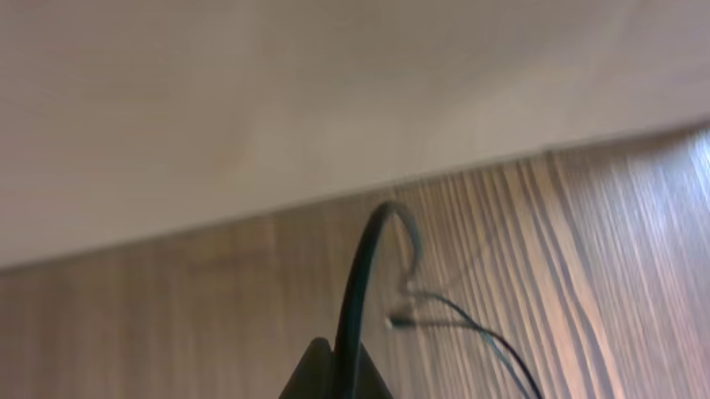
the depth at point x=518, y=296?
~0.371 m
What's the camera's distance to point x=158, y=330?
~0.440 m
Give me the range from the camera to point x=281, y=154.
~0.294 m
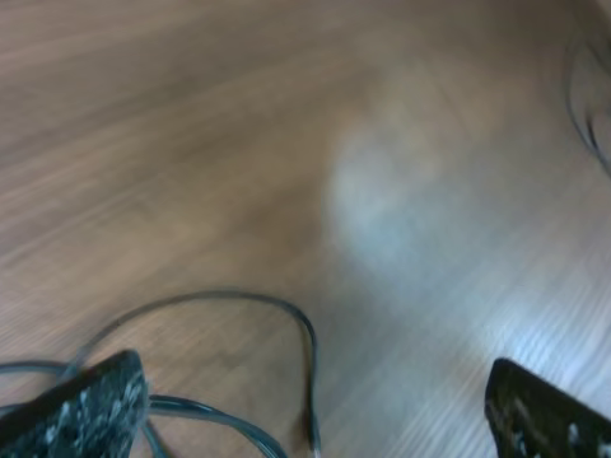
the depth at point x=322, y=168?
~0.322 m
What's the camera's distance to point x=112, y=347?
~0.228 m
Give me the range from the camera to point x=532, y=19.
~0.539 m
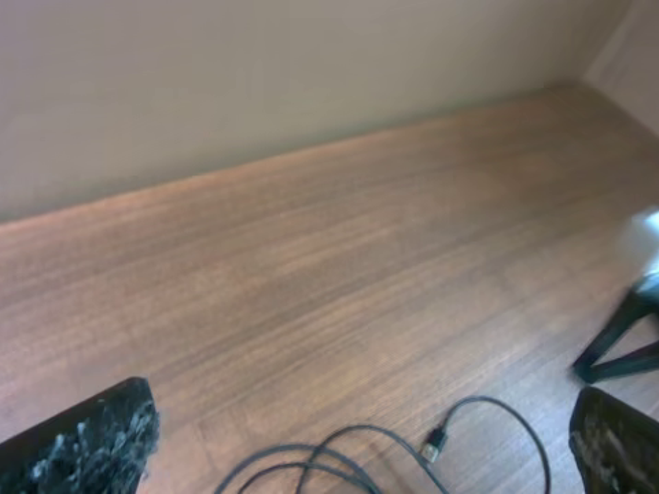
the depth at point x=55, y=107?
~0.432 m
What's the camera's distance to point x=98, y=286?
~0.454 m
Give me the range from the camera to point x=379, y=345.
~0.458 m
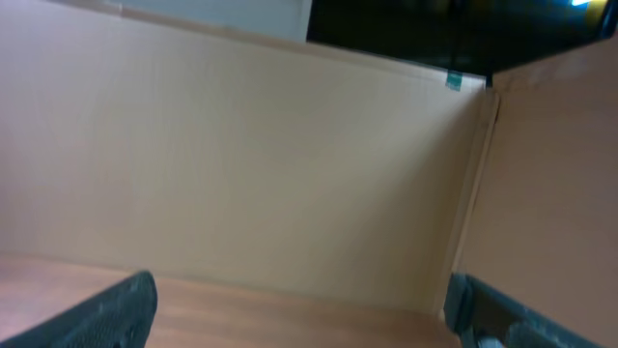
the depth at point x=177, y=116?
~0.923 m
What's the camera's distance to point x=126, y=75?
~0.904 m
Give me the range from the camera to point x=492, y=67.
~2.635 m
